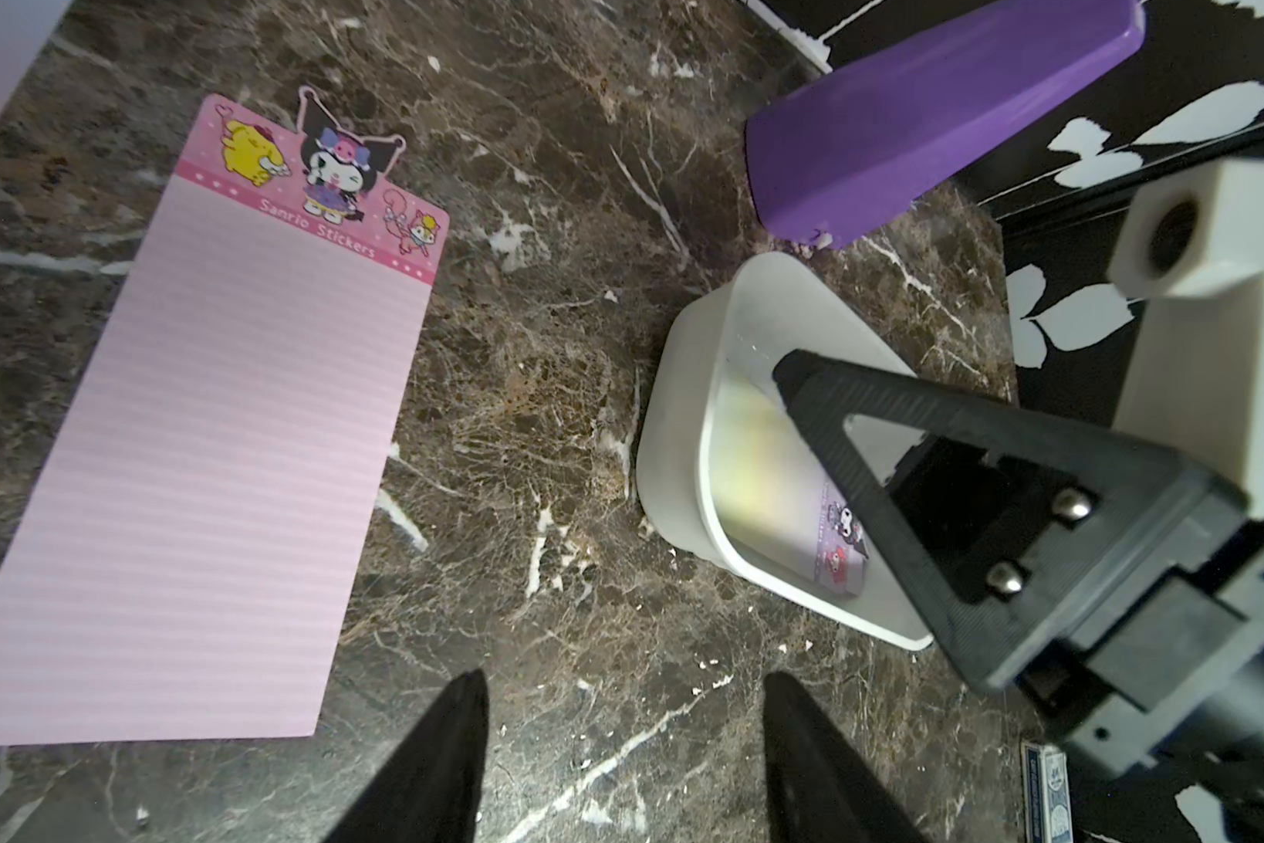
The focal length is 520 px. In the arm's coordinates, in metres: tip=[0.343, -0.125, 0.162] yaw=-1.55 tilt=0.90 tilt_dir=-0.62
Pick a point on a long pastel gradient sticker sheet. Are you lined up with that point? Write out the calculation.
Long pastel gradient sticker sheet: pixel (160, 621)
Going straight down, the gripper lands at: (397, 600)
Error right in the picture: about -0.074 m
Error up in the picture: about 0.001 m
Picture right, in the arm's axes = (cos(yaw), sin(yaw)) = (cos(-1.55), sin(-1.55)) = (0.021, -1.000)
Picture up, in the arm's axes = (-sin(yaw), cos(yaw)) = (1.000, 0.021)
Move = error right * picture right + error up * picture up = -0.074 * (0.021, -1.000) + 0.001 * (1.000, 0.021) = (-0.001, 0.074) m
Target = tip + move = (0.343, -0.125) + (-0.001, 0.074) = (0.342, -0.051) m
Distance to move = sqrt((-0.001)^2 + 0.074^2) = 0.074 m
Lined up (within 0.02 m)? 0.074 >= 0.02, so no
